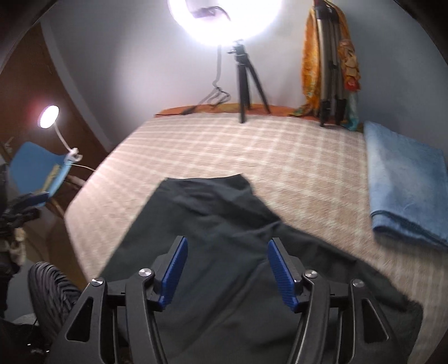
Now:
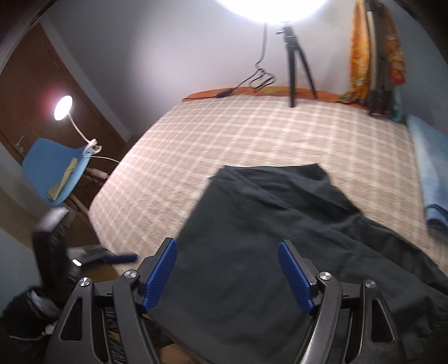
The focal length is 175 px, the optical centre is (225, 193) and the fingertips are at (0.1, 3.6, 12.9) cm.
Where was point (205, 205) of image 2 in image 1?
[146, 211]
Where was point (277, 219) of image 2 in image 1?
[198, 224]
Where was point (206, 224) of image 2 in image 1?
[145, 227]
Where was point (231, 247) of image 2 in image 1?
[161, 246]
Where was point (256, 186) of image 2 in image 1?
[186, 195]
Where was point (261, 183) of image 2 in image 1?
[191, 192]
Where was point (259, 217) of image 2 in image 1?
[184, 222]
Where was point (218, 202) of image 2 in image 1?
[155, 208]
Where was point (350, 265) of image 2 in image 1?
[262, 270]
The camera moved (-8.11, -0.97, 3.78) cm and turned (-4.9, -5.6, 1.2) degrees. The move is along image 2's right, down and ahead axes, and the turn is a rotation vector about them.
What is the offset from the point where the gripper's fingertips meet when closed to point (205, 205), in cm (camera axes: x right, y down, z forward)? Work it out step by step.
Same point in image 1: (146, 211)
Lens distortion: too large to triangulate
Estimated depth ≈ 27.4 cm
Right of the camera = (x − centre x) × depth ÷ focal length = (205 − 225) × 27.4 ÷ 175 = -3.1 cm
Down from the camera = (y − centre y) × depth ÷ focal length = (205 − 193) × 27.4 ÷ 175 = 1.9 cm
Offset = (right, down, depth) − fingertips = (-3.1, 1.9, 27.4) − (0.1, 3.6, 12.9) = (-3.2, -1.7, 14.5) cm
Would the fingertips close on that exact spot? no
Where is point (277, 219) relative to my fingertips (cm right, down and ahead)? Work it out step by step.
Same point in image 1: (198, 224)
Lens distortion: small
With the camera's turn undone = (198, 224) rotated by (4.9, 5.6, -1.2) degrees = (216, 209)
Disparity in x = 216 − 277 = -61 px
Pixels from centre = 216 − 225 = -9 px
Depth = (focal length × move right − pixels from centre × move ahead) ÷ disparity = (175 × (-8.11) − (-9) × 3.78) ÷ (-61) = (-1419.25 − (-34.02)) ÷ (-61) = -1385.23 ÷ (-61) = 22.7 cm
Right of the camera ≈ 7.1 cm
Down from the camera ≈ 3.5 cm
Offset = (right, down, depth) − fingertips = (7.1, 3.5, 22.7) − (0.1, 3.6, 12.9) = (7.0, -0.1, 9.8) cm
Would the fingertips close on that exact spot? no
